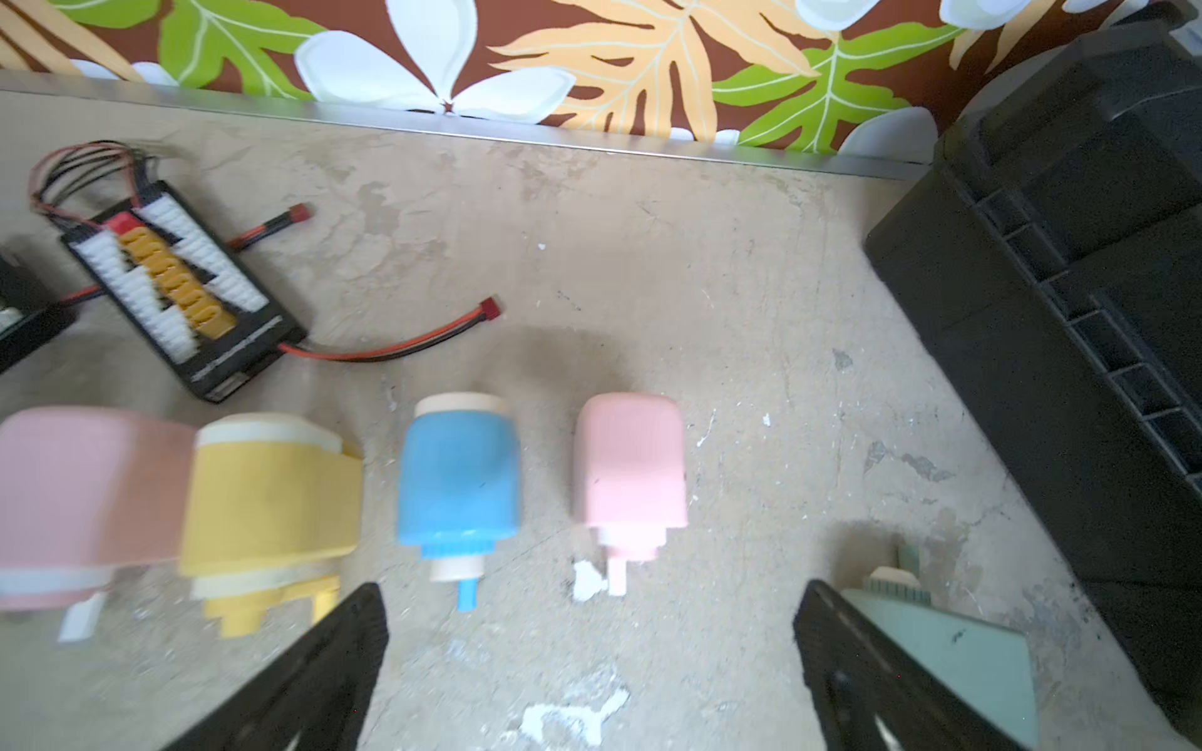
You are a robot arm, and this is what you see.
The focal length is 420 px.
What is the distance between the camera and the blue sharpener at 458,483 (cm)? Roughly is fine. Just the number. 19
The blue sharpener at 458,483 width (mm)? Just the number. 55
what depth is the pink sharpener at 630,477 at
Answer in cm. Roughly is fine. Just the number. 21
